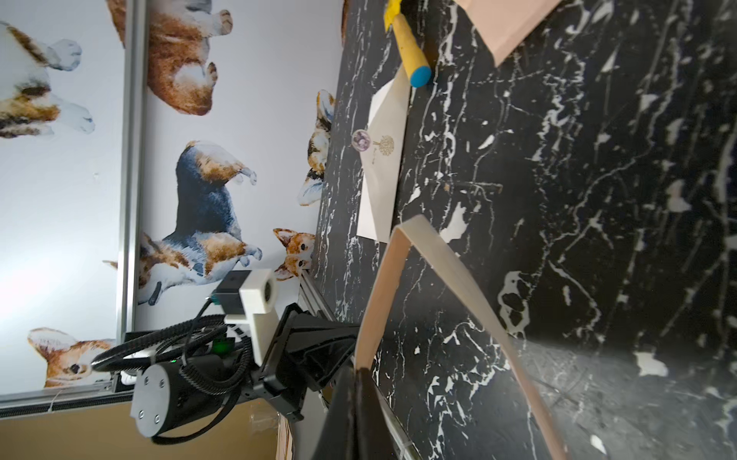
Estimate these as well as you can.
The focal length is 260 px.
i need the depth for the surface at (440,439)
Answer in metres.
I'd say 0.242 m.
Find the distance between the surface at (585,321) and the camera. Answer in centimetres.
Maybe 15.1 cm.
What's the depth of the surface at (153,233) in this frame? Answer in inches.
Somewhere near 24.1 in.
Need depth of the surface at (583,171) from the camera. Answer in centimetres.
Estimated at 15.8 cm.
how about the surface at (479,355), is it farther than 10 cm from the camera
Yes
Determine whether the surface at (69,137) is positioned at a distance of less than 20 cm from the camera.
No
